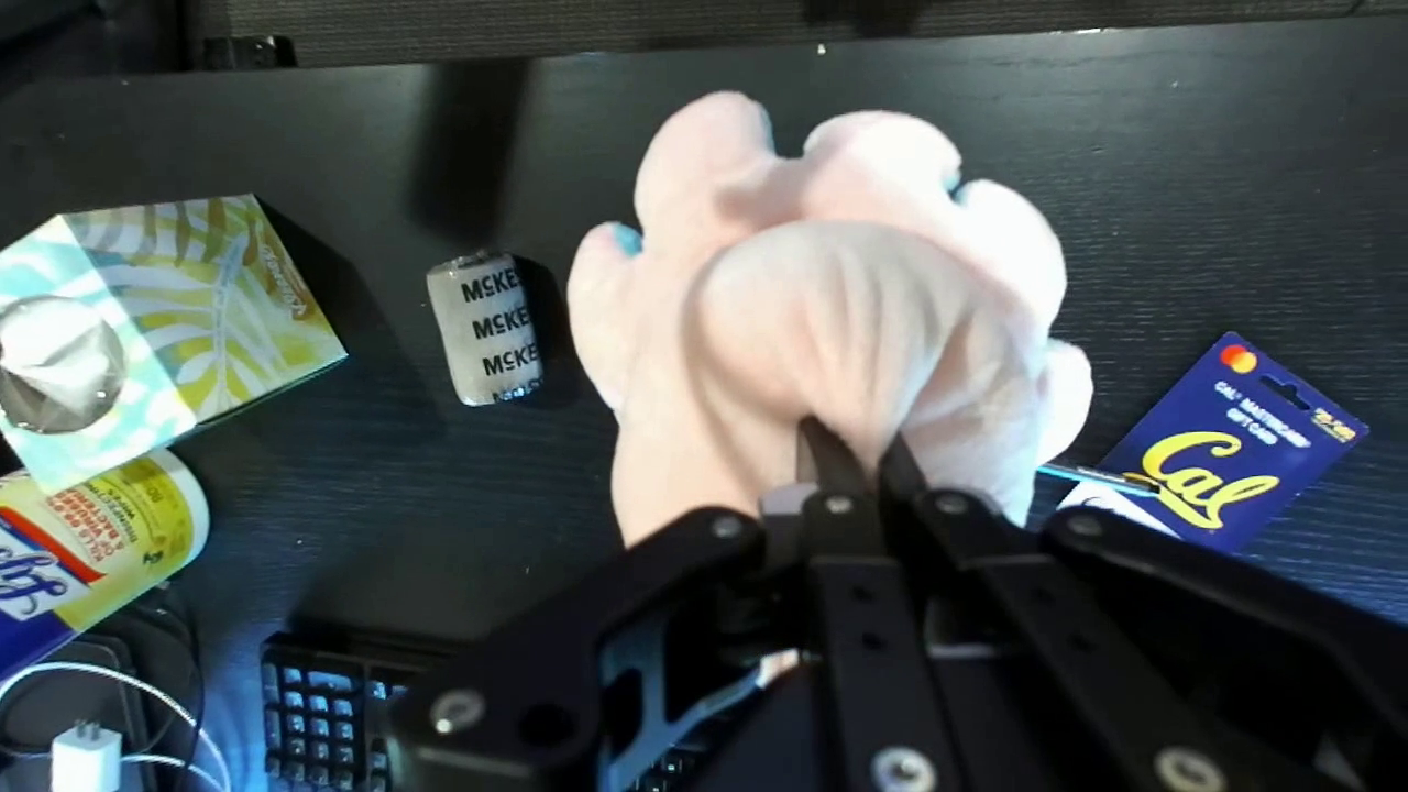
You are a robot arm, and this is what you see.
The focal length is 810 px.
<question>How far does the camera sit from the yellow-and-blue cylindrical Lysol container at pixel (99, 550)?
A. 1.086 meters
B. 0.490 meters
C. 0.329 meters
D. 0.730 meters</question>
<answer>B.</answer>
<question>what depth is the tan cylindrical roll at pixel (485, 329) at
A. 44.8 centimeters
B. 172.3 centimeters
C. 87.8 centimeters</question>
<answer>A.</answer>
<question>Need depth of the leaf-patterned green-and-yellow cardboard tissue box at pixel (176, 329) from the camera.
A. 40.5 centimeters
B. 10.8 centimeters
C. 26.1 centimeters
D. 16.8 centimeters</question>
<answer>A.</answer>
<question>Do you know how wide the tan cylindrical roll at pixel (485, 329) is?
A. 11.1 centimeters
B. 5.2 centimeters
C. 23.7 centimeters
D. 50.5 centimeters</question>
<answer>B.</answer>
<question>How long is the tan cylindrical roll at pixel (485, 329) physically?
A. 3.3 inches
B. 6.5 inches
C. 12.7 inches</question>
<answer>A.</answer>
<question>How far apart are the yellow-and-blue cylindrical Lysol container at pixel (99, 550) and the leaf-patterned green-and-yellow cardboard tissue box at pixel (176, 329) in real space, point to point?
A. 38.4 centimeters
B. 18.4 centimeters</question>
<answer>B.</answer>
